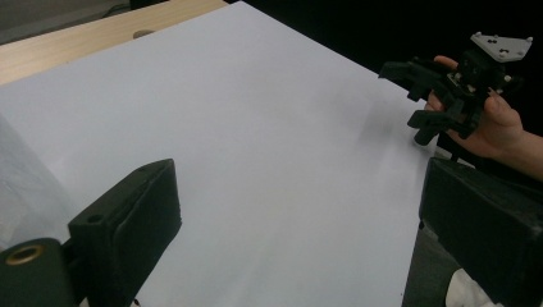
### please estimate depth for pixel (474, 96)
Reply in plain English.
Approximately 34.9 cm.

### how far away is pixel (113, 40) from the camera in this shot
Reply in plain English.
I'd say 45.6 cm.

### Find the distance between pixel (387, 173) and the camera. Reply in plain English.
The depth is 40.1 cm.

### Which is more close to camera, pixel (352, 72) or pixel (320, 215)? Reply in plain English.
The nearer one is pixel (320, 215).

